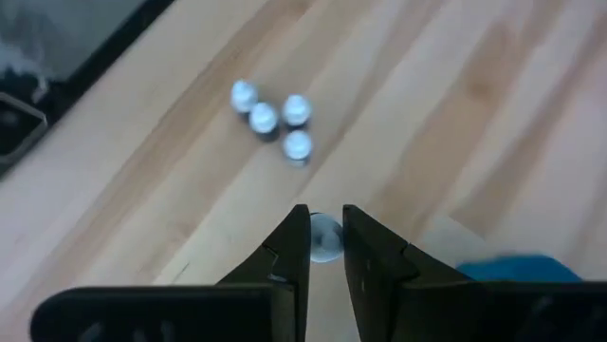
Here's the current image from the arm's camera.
What is the lateral distance, with direction, from the gripper tips to the white cap @ (298,107) in cm? Return JSON. Positive means right.

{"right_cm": -1.2}

Sideways, where's the small bottle @ (298,142) compared to the fingertips in cm? Return JSON. Use signs: + is right.

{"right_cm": -1.2}

Seen from my wrist camera, is the white cap @ (298,107) above or below my line, and how far in cm? Return JSON. Positive means up.

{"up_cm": 2.3}

How far ahead of the fingertips is the small bottle @ (298,142), measured along the gripper's pointing direction in cm? Return JSON.

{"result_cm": 9.9}

Along the approach axis, how far is the white cap @ (298,107) ahead of the jaws in cm? Return JSON.

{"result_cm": 10.4}

